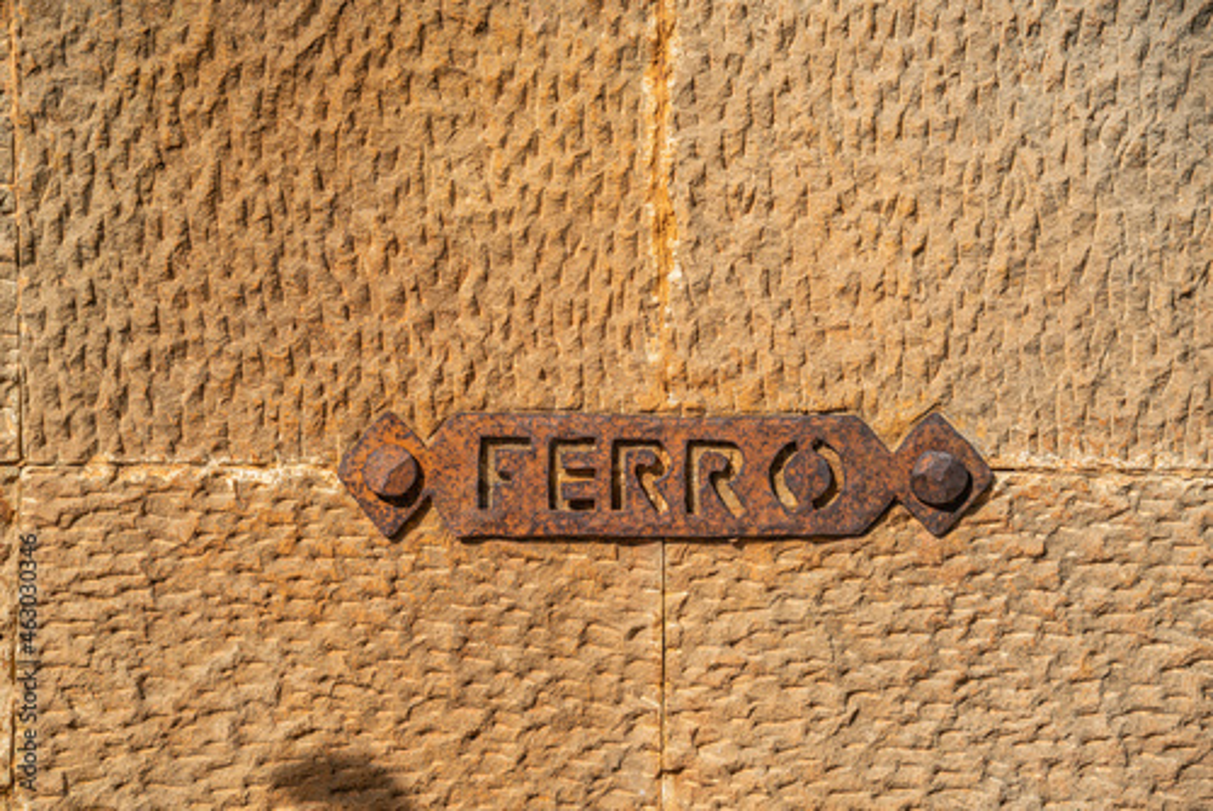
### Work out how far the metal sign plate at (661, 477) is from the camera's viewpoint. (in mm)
about 712 millimeters

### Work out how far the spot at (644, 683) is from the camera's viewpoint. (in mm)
about 712 millimeters

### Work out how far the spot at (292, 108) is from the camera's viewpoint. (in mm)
about 704 millimeters

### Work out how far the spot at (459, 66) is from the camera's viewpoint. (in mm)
about 709 millimeters

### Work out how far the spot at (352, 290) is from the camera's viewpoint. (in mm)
about 708 millimeters

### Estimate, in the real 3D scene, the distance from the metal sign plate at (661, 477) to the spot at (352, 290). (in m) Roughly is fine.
about 0.22 meters

